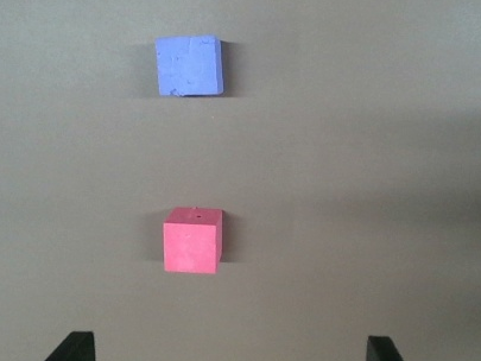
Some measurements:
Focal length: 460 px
[request] open gripper how much for the pinkish-red cube @ (191, 227)?
[reply] Best guess: 6.5 centimeters.
[request] Tell me if the blue-purple cube @ (189, 61) is wider than 9 centimeters. Yes or no?
[reply] no
[request] How far does the pinkish-red cube @ (191, 227) lie from the point of view of this shot?
[reply] Looks like 51.8 centimeters.
[request] depth of the blue-purple cube @ (189, 61)
[reply] Looks like 47.5 centimeters.
